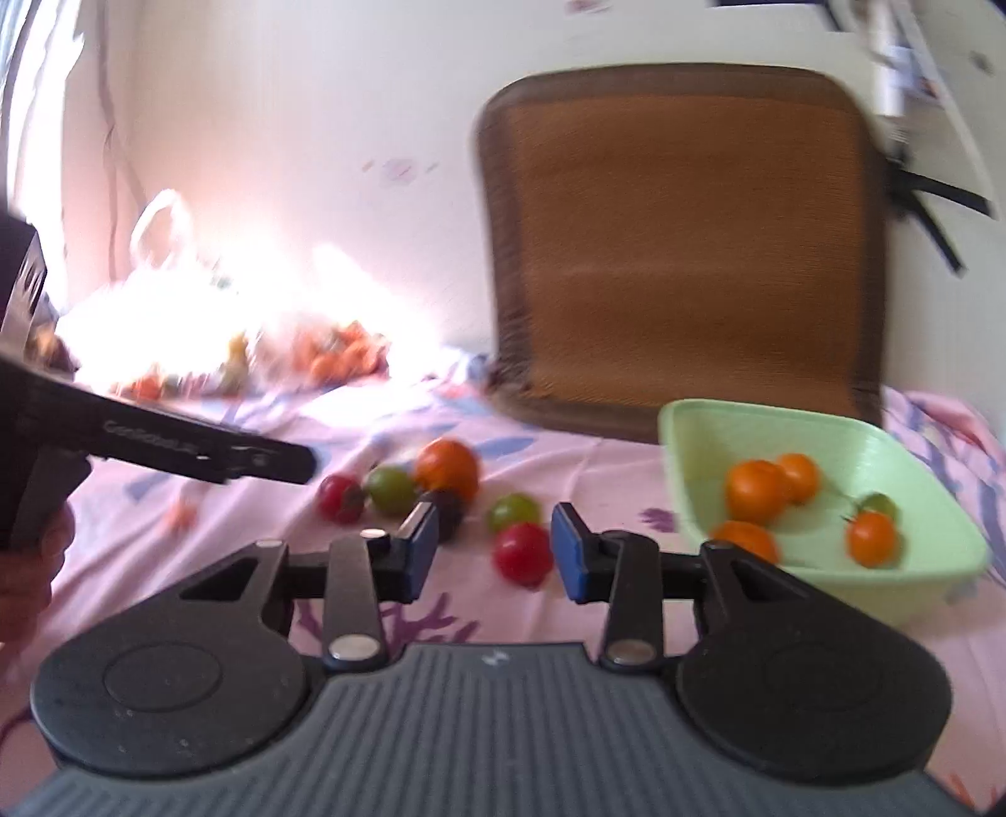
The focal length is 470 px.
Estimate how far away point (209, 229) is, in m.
0.552
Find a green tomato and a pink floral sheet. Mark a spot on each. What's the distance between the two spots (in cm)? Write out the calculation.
Green tomato: pixel (515, 509), depth ≈ 23.2 cm
Pink floral sheet: pixel (127, 551), depth ≈ 20.1 cm
Gap in the image plane ≈ 22.5 cm
Depth gap = 23.2 − 20.1 = 3.1 cm
Distance = √(gap in the image plane² + depth gap²) = √(22.5² + 3.1²) = 22.7 cm
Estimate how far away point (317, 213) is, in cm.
49.4
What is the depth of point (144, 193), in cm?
57.1
